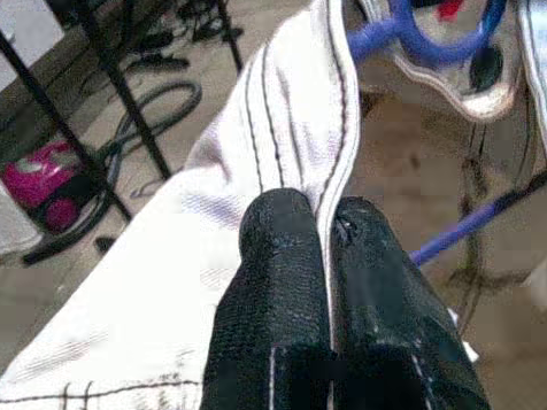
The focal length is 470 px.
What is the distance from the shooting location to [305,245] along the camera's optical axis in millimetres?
73

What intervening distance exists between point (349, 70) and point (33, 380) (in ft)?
0.321

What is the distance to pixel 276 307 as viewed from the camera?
6.2 cm

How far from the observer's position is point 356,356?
62 mm

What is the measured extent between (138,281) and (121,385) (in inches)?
1.02

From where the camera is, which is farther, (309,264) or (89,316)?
(89,316)

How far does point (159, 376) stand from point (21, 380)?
1.39 inches

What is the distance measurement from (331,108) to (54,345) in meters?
0.084

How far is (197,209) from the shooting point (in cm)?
12.4

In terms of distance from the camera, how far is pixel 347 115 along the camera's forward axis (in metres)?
0.099

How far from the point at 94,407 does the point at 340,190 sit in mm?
66

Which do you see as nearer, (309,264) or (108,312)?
(309,264)

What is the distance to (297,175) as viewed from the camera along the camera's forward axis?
105 millimetres

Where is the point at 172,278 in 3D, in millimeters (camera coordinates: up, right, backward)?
(-18, -24, -114)

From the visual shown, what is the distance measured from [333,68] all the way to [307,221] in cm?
4.4

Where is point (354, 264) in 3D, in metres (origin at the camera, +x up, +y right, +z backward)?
(-0.009, 0.012, -0.073)

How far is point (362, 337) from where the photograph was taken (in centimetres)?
6.2

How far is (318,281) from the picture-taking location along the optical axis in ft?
0.222

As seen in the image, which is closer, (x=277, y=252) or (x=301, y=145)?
(x=277, y=252)

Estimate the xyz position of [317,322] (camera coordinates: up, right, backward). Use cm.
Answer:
(-1.5, 0.6, -6.2)

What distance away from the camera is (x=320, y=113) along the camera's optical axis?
0.343 feet
